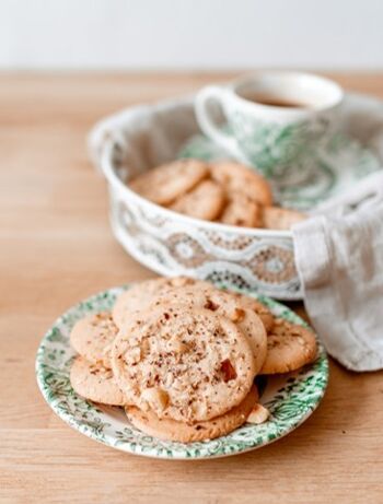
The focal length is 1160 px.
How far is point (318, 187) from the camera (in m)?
0.888
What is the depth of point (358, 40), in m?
1.195
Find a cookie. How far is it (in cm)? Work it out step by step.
Pixel: (183, 363)
Opposite edges: (112, 352), (254, 373)
Span in pixels = sqrt((254 - 112)^2 + (373 - 352)^2) = 144 px
Physical span: about 7.8 cm
Distance from the camera = focal length * physical span / span in pixels = 1160 * 7.8 / 144 = 62.8 cm
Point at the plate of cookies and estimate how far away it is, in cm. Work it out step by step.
Pixel: (181, 368)
Opposite edges: (36, 364), (327, 373)
Span in pixels = sqrt((327 - 36)^2 + (373 - 364)^2) = 291 px
Physical span: about 16.0 cm
Distance from the camera = focal length * physical span / span in pixels = 1160 * 16.0 / 291 = 63.8 cm
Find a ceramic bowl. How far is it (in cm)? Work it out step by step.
Pixel: (197, 241)
Opposite edges: (109, 197), (300, 289)
Span in pixels = sqrt((300 - 109)^2 + (289 - 197)^2) = 212 px
Physical span: about 13.7 cm
Distance from the camera = focal length * physical span / span in pixels = 1160 * 13.7 / 212 = 75.0 cm
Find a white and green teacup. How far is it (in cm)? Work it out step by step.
Pixel: (269, 116)
Opposite edges: (199, 125), (338, 107)
Span in pixels = sqrt((338 - 199)^2 + (125 - 107)^2) = 140 px
Physical span: about 10.6 cm
Distance from the camera = focal length * physical span / span in pixels = 1160 * 10.6 / 140 = 87.8 cm
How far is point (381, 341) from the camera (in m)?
0.714
